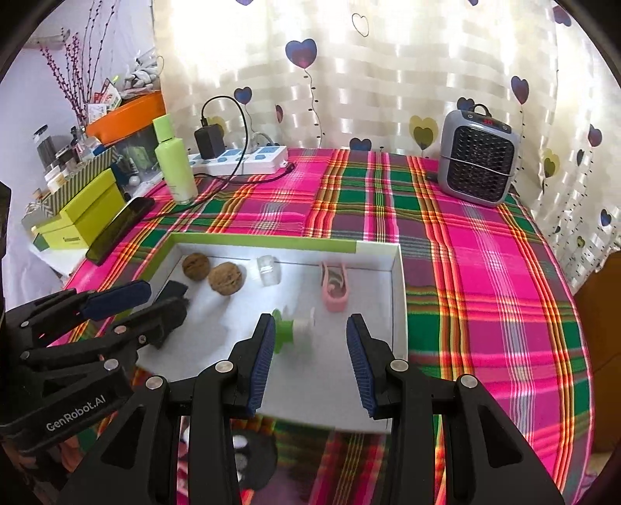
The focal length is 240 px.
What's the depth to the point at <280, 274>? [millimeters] approx. 224 mm
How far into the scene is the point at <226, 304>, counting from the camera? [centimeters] approx. 20.6 cm
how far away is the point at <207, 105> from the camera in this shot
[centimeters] approx. 45.3 cm
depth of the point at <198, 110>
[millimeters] approx. 460 mm
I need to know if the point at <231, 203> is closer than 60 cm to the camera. yes
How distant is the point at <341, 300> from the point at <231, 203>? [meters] approx. 0.222 m
